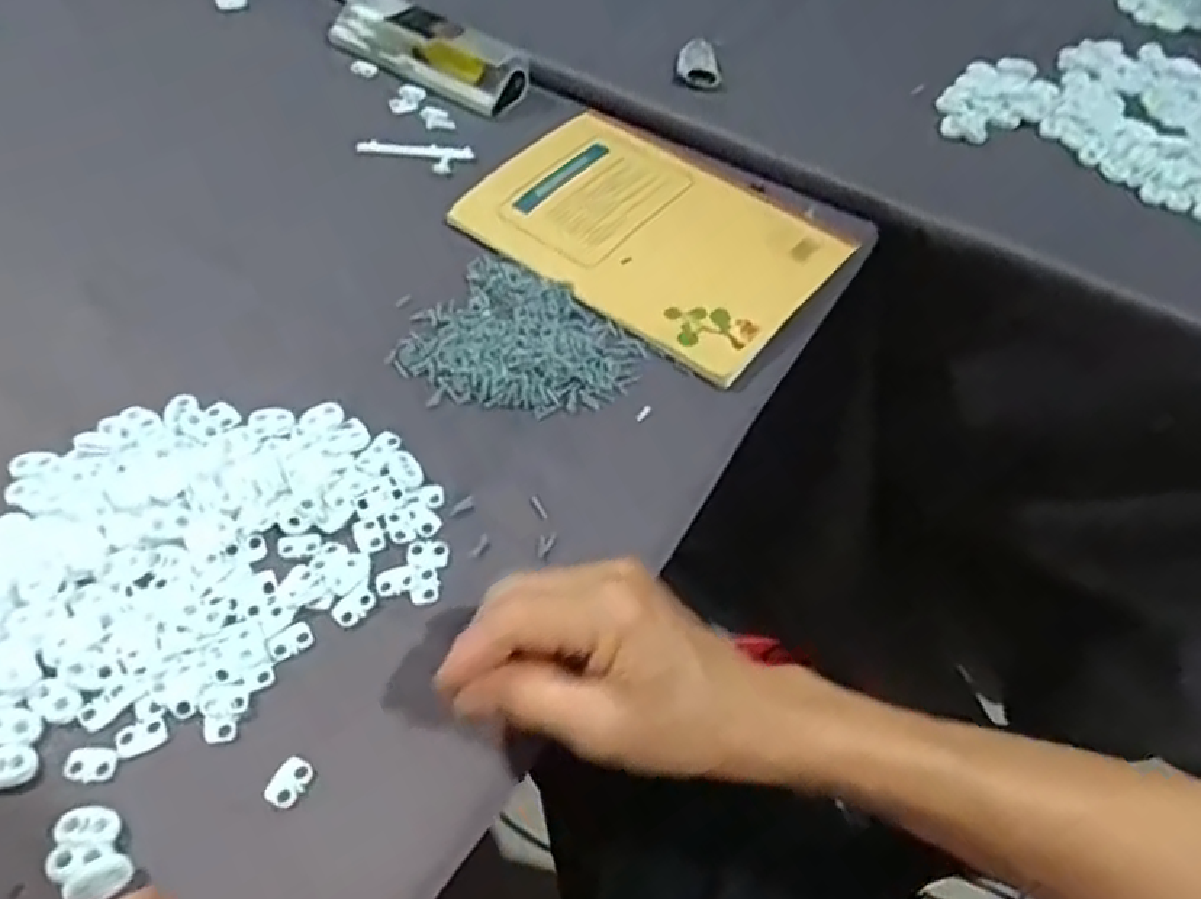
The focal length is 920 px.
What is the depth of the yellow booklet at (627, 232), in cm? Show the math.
Edge pixels: (513, 155), (789, 320)
Real span: about 19.3 cm
Span in the image = sqrt((789 - 513)^2 + (320 - 155)^2) = 322 px
Distance = focal length * real span / span in the image = 920 * 19.3 / 322 = 55.1 cm
